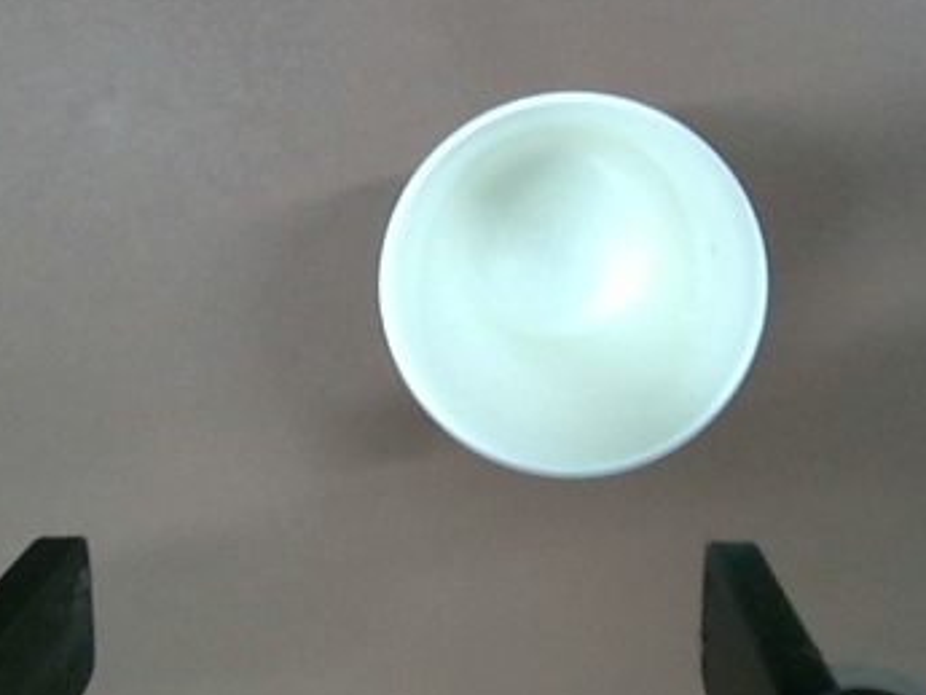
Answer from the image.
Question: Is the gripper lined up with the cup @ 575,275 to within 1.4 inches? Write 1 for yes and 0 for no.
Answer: 0

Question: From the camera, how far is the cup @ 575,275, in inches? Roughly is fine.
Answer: 11 inches

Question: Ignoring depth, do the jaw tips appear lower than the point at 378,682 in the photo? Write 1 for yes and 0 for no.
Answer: 0

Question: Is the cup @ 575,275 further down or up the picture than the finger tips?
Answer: up

